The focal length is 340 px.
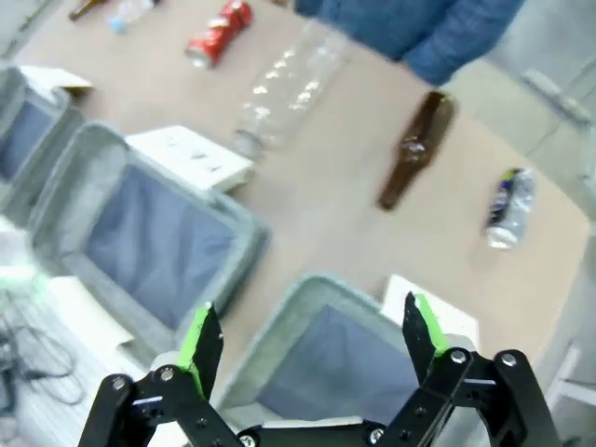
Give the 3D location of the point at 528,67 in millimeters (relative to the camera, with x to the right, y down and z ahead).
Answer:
(1214, -857, 1350)

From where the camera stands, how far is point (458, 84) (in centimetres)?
138.7

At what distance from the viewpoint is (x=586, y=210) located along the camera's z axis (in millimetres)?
1274

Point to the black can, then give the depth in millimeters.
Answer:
[510,207], 399 millimeters

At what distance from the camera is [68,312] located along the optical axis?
0.35m

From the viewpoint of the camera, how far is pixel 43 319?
572 mm

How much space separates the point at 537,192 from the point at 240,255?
464 millimetres

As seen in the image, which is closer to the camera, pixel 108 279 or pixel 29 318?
pixel 108 279

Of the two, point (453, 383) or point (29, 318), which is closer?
point (453, 383)

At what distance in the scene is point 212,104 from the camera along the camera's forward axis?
1.587 feet

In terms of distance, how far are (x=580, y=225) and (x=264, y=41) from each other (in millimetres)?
623

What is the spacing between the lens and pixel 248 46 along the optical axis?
19.69 inches

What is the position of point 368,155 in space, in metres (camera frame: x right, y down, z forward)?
(0.099, -0.106, 0.464)

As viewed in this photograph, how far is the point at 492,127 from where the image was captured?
135.4cm

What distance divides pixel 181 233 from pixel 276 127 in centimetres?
20.1

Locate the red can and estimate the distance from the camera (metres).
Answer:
[215,33], 0.459 metres

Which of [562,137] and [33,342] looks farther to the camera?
[562,137]

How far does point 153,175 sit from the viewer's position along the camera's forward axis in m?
0.46

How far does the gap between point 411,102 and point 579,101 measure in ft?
5.22
